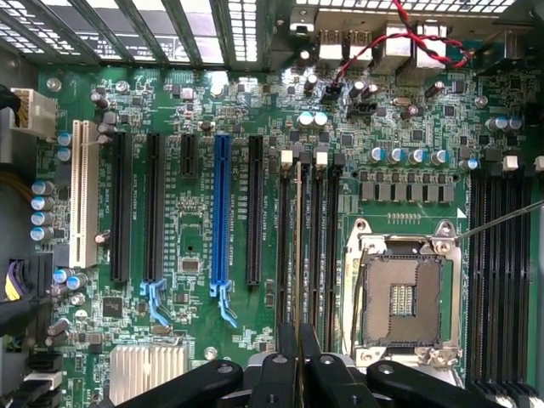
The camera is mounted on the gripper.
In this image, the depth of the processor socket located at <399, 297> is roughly 22 cm.
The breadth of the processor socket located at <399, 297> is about 5 cm.
